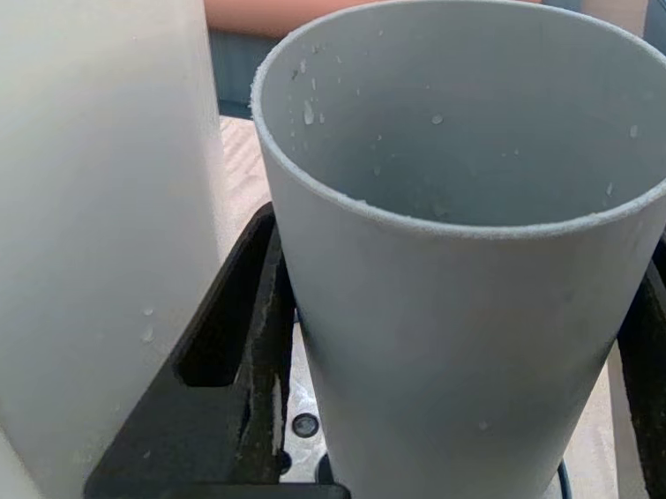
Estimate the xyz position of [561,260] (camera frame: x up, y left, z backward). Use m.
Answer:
(-0.001, -0.030, -0.073)

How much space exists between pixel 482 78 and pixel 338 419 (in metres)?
0.083

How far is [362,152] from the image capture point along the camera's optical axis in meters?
0.136

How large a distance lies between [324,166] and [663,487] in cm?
8.8

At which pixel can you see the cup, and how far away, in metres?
(465, 267), 0.074 metres

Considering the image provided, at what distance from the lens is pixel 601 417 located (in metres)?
0.238

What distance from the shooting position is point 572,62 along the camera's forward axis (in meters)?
0.117

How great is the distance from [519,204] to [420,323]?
0.070 meters

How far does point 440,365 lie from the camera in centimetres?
9.0

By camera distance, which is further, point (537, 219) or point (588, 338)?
point (537, 219)

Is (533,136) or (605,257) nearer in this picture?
(605,257)

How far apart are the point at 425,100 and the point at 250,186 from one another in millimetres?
266

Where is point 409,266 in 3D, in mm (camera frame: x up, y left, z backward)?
(-2, -11, -77)

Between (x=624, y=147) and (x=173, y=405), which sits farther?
(x=624, y=147)

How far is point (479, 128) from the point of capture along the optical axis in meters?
0.138

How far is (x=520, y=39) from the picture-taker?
0.399ft

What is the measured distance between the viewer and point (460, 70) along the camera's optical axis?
13.0 cm

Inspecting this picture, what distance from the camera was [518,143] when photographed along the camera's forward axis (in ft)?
0.444
